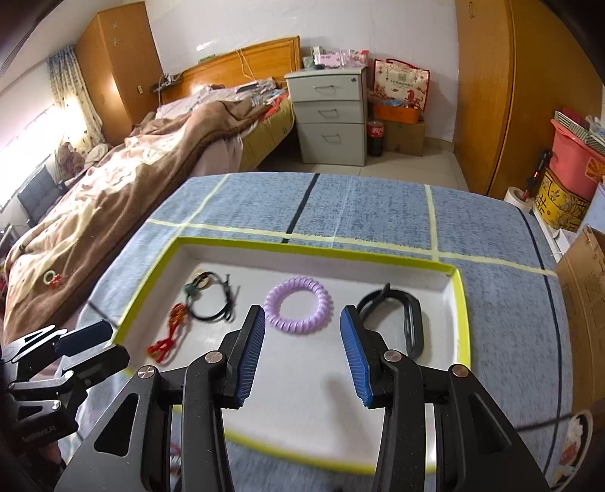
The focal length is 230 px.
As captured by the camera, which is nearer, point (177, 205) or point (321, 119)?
point (177, 205)

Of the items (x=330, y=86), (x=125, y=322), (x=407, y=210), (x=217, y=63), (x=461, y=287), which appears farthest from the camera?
(x=217, y=63)

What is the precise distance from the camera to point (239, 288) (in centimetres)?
21.1

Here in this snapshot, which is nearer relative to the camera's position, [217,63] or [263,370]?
[263,370]

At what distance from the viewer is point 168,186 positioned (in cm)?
56.6

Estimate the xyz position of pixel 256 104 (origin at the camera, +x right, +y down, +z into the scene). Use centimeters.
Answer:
(-24.8, -84.1, 109.8)

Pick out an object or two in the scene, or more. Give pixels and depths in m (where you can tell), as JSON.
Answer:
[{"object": "purple coil band", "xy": [299, 305]}, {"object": "black carabiner", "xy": [410, 320], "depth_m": 0.150}, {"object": "white tray", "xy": [462, 303], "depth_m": 0.135}, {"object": "blue table", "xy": [371, 204], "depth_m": 0.258}]

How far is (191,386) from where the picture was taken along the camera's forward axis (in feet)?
0.198

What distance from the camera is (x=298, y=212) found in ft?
0.891

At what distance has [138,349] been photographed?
0.174 meters

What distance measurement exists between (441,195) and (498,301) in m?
0.154

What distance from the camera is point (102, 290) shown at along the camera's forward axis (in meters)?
0.237

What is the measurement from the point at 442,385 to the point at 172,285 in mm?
250

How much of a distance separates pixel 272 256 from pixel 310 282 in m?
0.041

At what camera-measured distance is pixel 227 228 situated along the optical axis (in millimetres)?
276

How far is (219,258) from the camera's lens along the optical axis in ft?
0.757

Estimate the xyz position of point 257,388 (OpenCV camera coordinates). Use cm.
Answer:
(-3.2, 9.9, 14.9)

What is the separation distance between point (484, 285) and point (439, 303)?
58 millimetres
